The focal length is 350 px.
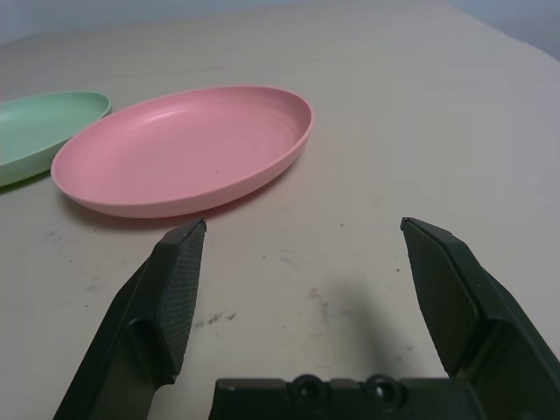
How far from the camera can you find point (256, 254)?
0.632ft

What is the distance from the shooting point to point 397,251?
0.184 metres

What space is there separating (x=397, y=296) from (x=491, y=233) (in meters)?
0.070

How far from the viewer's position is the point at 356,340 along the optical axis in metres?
0.146

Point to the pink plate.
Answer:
(184, 149)

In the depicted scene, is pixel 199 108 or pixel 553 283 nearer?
pixel 553 283

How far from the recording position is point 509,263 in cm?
16.8

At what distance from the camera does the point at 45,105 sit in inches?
14.34

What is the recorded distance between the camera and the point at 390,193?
221 millimetres

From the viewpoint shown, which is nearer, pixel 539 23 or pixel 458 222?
pixel 458 222

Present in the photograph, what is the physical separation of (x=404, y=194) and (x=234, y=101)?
0.617ft

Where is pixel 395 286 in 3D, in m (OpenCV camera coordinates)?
(0.058, 0.037, 0.166)

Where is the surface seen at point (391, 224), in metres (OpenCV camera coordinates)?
(0.067, 0.009, 0.199)

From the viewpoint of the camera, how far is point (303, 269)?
7.13 inches

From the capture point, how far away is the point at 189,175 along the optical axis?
0.248m

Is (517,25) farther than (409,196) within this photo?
Yes

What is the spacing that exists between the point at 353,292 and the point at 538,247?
3.96 inches

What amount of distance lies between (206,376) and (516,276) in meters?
0.149
